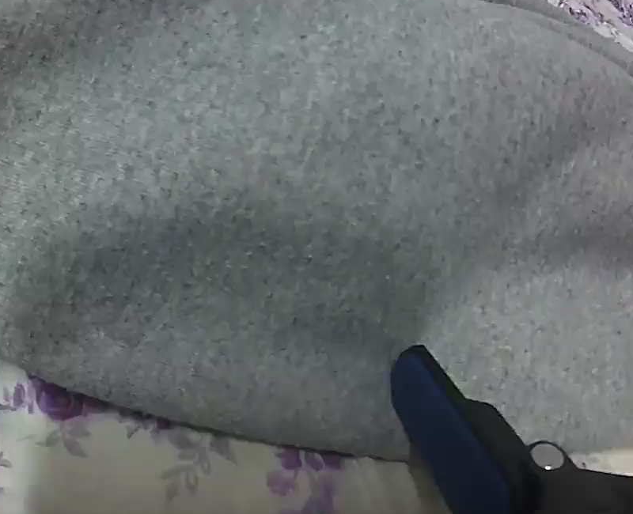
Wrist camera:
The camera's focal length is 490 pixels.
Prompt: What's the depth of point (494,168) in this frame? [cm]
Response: 11.5 cm.

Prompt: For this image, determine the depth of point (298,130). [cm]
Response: 9.8 cm.

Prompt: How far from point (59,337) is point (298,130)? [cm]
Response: 6.5 cm.

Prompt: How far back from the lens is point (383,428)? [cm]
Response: 11.2 cm.

